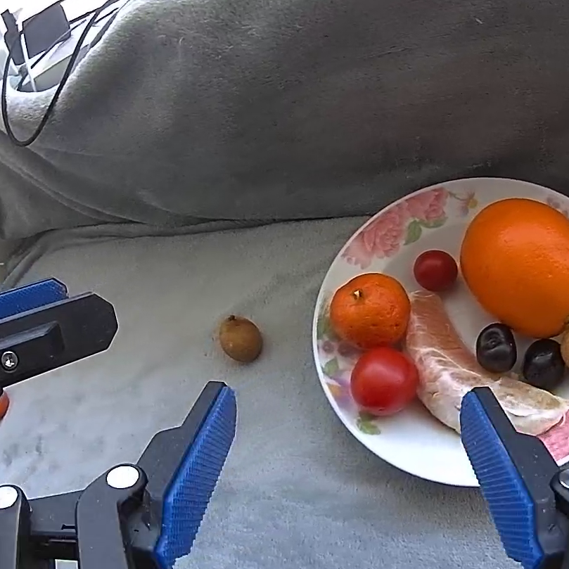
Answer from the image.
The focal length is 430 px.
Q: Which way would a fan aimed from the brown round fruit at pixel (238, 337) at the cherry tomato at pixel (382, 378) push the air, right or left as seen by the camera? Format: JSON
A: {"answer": "right"}
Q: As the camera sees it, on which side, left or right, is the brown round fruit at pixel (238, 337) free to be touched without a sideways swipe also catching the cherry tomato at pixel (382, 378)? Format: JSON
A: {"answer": "left"}
